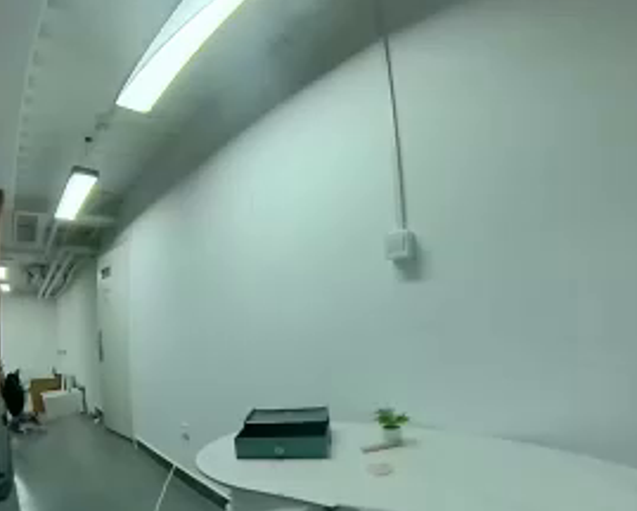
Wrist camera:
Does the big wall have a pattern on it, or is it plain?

Plain, with no pattern

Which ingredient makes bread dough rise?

Yeast

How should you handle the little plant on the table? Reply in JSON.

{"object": "small potted plant", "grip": "hold the pot, not the leaves", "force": "gentle", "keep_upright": true}

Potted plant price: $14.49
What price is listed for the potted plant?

$14.49

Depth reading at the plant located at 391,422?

0.86 m.

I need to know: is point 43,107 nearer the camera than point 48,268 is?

Yes.

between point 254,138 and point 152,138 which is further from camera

Point 152,138.

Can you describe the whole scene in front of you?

I'm looking along a pale wall in an indoor room, with a white table with a rounded end in front of it holding a dark teal box and a small potted plant. To the left, the room stretches back past a door to some boxes and clutter on the floor. Bright rectangular lights hang from the ceiling.

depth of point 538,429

0.75 m.

